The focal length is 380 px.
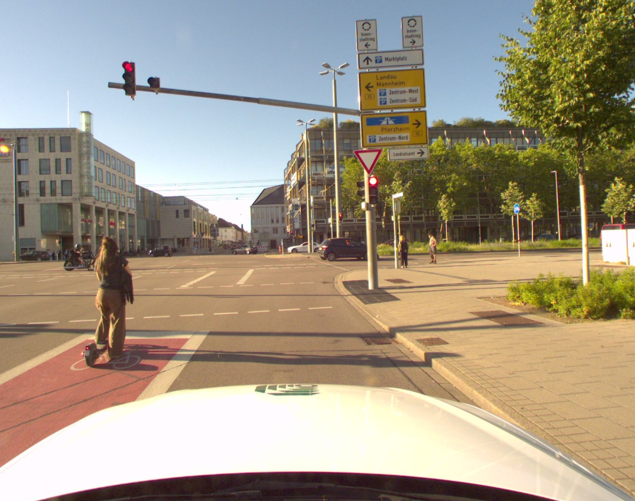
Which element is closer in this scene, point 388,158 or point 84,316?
point 84,316

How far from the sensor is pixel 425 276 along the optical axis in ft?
47.6

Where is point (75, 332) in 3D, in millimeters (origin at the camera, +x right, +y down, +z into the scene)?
(-4072, 1367, 6157)

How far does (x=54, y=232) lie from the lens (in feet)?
190

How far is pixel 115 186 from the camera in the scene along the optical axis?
2875 inches

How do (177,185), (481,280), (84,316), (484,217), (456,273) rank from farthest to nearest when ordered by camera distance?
(484,217) → (177,185) → (456,273) → (481,280) → (84,316)

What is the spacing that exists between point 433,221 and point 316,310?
6585 centimetres

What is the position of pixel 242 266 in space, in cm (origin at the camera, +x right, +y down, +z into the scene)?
(-439, 93, 2199)

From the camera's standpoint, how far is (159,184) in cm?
3209

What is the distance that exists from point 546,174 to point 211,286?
67405 mm

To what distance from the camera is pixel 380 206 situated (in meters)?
69.0

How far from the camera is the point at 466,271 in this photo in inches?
615

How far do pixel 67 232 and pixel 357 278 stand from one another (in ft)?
211

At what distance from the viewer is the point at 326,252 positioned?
24976 millimetres

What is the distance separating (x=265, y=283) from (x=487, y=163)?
2386 inches

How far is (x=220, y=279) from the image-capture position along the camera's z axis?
1483 cm

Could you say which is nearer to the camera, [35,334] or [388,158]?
[35,334]

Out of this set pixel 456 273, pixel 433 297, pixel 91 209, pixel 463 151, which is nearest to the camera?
pixel 433 297

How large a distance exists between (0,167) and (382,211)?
65246mm

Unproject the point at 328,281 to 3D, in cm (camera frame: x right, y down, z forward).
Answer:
(37, 108, 1401)

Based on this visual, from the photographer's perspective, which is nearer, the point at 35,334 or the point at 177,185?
the point at 35,334

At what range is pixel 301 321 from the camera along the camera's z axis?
7.23 m

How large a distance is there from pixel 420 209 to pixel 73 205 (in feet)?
180
